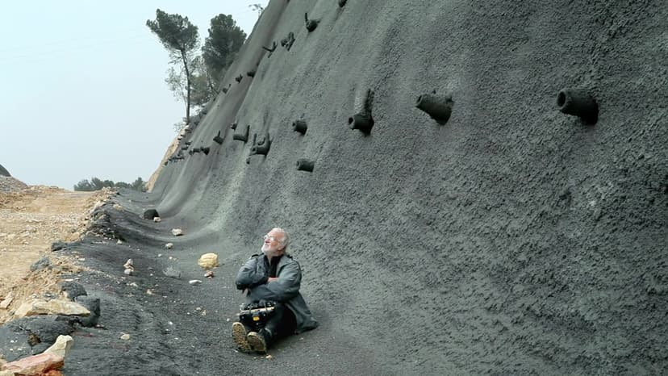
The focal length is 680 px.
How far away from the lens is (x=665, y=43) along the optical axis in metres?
3.27

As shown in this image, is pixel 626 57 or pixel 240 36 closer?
pixel 626 57

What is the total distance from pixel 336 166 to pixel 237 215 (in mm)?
4028

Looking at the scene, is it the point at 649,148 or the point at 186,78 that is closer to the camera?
the point at 649,148

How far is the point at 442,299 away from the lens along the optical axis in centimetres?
447

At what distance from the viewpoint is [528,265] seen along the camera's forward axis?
378 centimetres

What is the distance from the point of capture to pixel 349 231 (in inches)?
245

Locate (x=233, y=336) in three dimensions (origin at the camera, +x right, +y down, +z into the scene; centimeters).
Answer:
(-78, 115, 526)

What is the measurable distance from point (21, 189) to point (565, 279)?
2501 centimetres

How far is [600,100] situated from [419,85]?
7.88 feet

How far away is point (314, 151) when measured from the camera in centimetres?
790

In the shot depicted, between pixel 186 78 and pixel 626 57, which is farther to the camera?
pixel 186 78

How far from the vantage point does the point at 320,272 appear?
20.9 feet

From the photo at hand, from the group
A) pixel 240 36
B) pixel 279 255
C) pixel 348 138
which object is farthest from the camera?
pixel 240 36

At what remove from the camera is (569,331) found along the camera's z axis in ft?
10.9

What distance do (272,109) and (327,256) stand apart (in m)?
5.46

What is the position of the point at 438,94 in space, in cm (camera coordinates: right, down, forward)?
(83, -75, 539)

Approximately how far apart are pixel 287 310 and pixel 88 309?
60.3 inches

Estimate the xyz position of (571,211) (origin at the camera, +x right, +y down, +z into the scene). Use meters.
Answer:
(1.25, 0.13, 3.58)

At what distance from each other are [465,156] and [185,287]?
4.20 metres

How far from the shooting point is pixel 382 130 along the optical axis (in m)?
6.20

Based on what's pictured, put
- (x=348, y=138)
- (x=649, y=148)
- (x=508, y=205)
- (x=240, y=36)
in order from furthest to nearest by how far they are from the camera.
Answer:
1. (x=240, y=36)
2. (x=348, y=138)
3. (x=508, y=205)
4. (x=649, y=148)

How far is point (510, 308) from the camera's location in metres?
3.81
